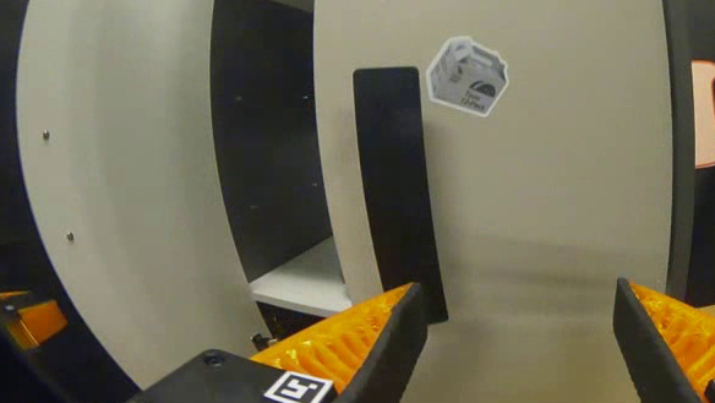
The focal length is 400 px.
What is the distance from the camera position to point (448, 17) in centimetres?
24.2

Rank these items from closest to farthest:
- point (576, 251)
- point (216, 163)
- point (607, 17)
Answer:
1. point (607, 17)
2. point (576, 251)
3. point (216, 163)

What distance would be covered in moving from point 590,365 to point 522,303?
0.364 feet

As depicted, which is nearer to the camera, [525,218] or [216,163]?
[525,218]

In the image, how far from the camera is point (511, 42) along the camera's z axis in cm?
23.1

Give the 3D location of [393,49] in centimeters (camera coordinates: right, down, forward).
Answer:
(2.1, -12.3, 26.4)

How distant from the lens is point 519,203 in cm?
26.4

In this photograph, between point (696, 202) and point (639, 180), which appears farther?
point (696, 202)

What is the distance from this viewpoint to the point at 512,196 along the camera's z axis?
0.867 ft

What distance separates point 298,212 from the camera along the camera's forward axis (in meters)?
0.629

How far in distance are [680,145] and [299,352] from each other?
282 mm

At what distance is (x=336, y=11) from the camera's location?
273 millimetres

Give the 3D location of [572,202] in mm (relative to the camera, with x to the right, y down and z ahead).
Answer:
(152, 5, 250)

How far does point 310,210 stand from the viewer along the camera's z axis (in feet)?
2.164

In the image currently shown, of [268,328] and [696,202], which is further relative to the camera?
[696,202]

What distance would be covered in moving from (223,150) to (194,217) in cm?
10.5

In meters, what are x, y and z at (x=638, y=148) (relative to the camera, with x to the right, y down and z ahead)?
(0.195, -0.037, 0.220)

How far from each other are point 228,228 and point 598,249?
41.8cm

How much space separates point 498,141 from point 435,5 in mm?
122

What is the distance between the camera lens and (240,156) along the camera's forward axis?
1.675 feet

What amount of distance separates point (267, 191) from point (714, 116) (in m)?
0.944

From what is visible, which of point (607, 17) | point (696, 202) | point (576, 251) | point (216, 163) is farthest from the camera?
point (696, 202)

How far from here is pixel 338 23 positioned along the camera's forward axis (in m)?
0.274
